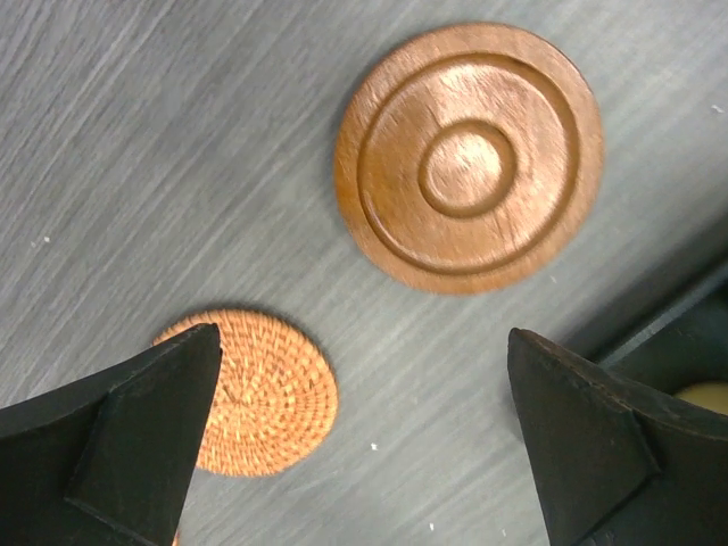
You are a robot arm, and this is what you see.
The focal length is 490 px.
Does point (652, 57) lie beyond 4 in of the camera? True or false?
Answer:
True
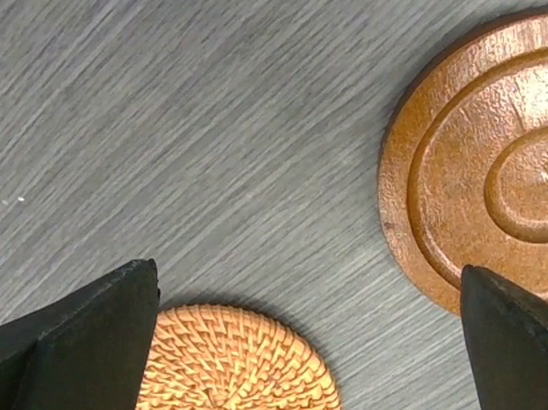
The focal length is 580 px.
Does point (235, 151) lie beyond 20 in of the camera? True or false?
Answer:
False
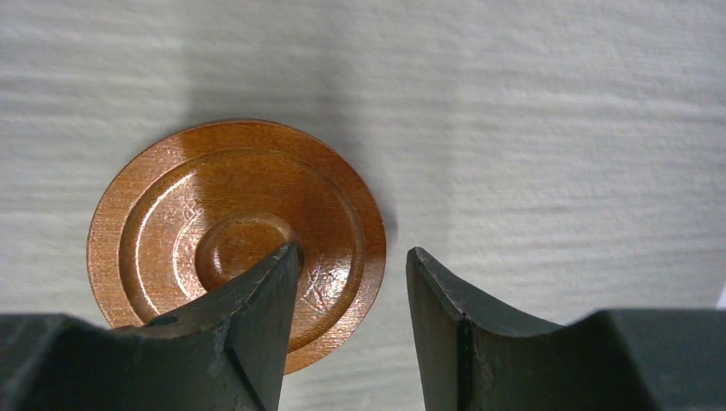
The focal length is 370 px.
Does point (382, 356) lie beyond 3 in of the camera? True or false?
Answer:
True
